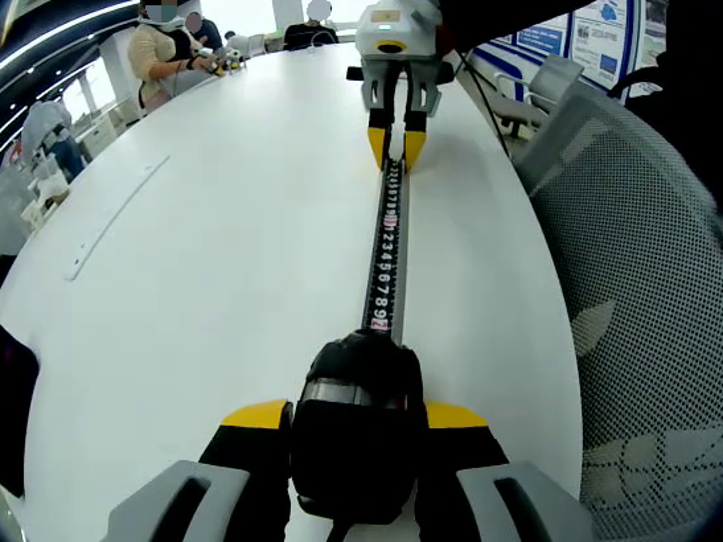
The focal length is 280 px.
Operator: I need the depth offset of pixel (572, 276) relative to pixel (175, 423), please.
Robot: 7.8 centimetres
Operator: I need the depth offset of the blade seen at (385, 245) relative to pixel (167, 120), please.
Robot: -39.3 centimetres
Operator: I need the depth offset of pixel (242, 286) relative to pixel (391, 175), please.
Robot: -6.9 centimetres
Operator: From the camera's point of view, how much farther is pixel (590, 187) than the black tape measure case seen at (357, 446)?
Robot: 13.5 centimetres
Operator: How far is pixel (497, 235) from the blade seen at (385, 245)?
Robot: 11.0 centimetres
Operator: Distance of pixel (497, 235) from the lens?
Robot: 24.1 centimetres
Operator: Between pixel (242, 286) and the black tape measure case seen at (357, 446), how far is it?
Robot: 17.9 centimetres
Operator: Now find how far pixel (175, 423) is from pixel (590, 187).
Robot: 42.7 centimetres
